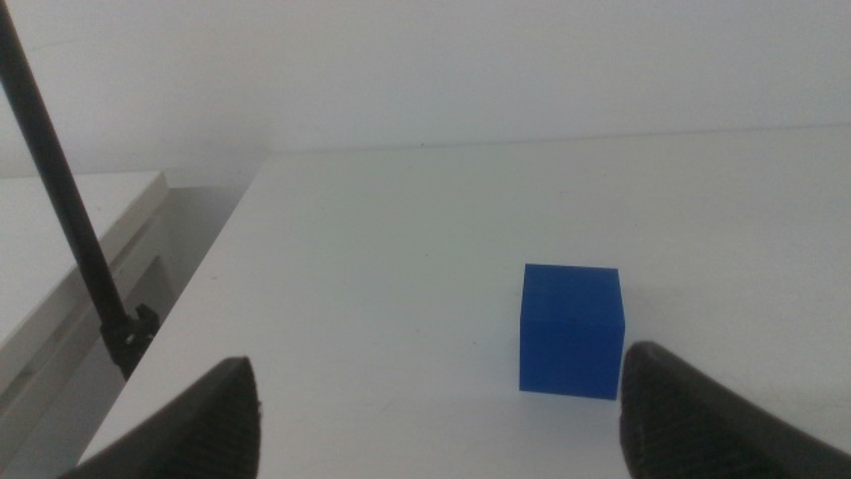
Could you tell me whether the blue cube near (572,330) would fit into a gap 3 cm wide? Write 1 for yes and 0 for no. 0
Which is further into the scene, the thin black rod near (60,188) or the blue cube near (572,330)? thin black rod
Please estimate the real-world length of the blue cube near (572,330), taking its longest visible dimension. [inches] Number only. 2.8
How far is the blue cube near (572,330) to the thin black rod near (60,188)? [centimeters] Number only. 34.8
